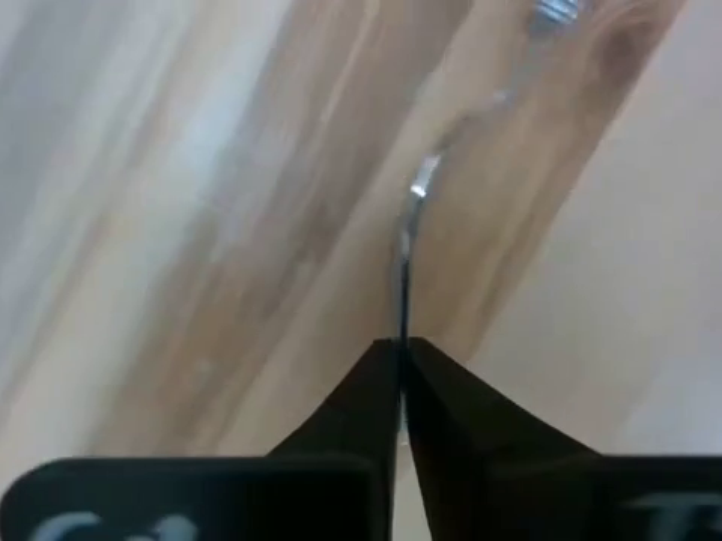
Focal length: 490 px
Q: I want to know how far the spot at (664, 283) is from the camera.
A: 5.0 in
Q: Given 9.2 in, is the spot at (89, 340) nearer the camera than that? (yes/no)
A: yes
Q: Between the spot at (89, 340) and the spot at (694, 191), what's the distance?
A: 6.2 in
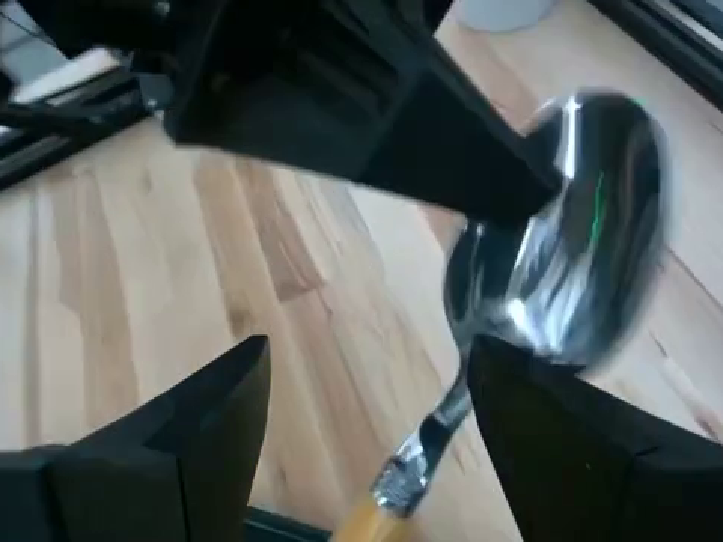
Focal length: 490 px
Q: I want to know how far the spot at (286, 161) is from the camera.
A: 4.3 in
Q: Given 44 in, is the spot at (62, 100) nearer the camera than that? (yes/no)
A: yes
Q: Between the spot at (225, 438) and the spot at (529, 56), what's the distance?
A: 18.4 in
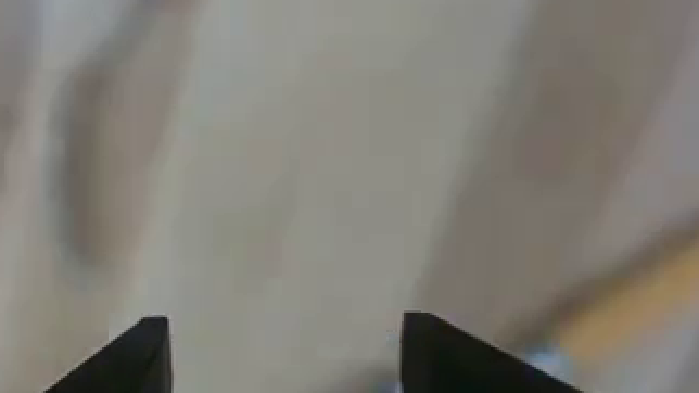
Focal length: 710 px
Q: I want to know how far the spot at (352, 174) is from the camera.
A: 8.7 in
Q: Given 22 in, is the spot at (641, 352) nearer the camera than that? (yes/no)
A: yes
Q: Between the spot at (641, 352) and the spot at (674, 218), what's the distance?
A: 1.8 in
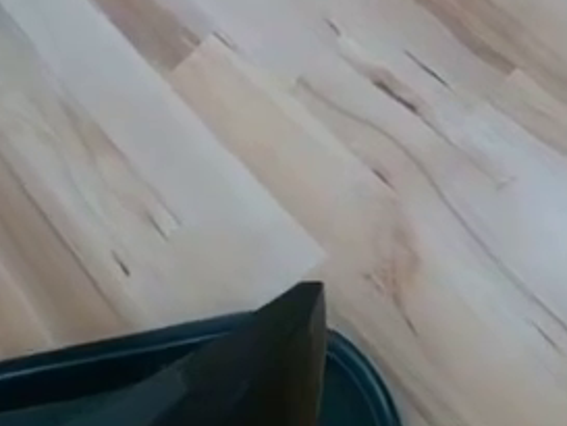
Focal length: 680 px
Q: I want to know how far the spot at (121, 294) is from the camera.
A: 14.5 in
Q: Given 27 in, is the spot at (275, 154) nearer the camera than that? (yes/no)
A: yes
Q: Between the spot at (480, 1) and the spot at (445, 345), what's the distance?
A: 7.1 in
